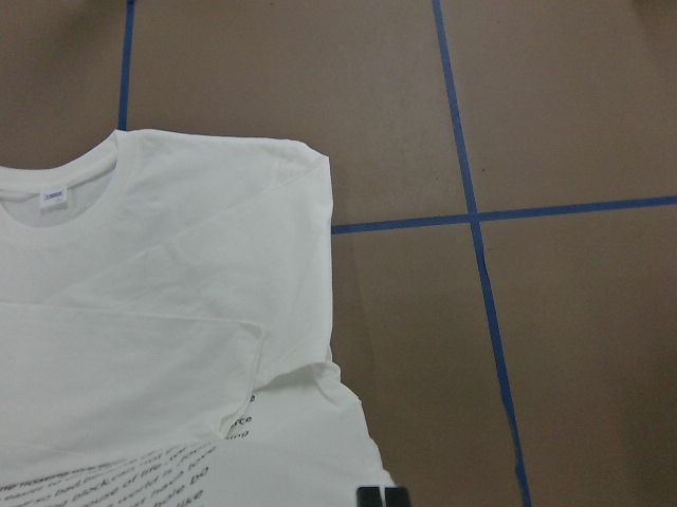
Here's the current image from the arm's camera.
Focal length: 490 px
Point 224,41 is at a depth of sixty-two centimetres.
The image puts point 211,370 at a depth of forty-nine centimetres.
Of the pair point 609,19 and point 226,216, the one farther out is point 609,19.
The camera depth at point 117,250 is fifty-three centimetres.
